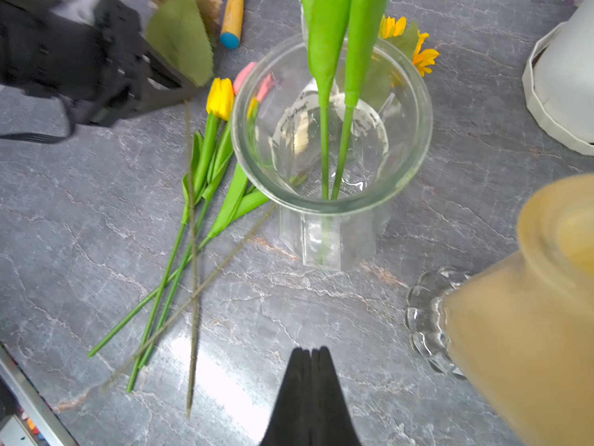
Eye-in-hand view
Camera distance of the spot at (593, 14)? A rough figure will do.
0.21 m.
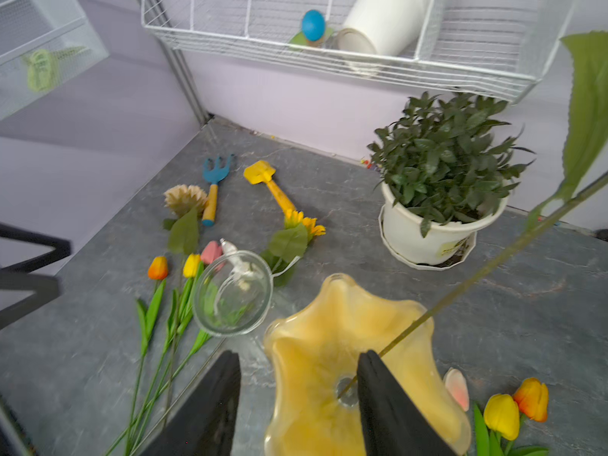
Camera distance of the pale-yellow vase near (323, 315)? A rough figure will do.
0.23 m.
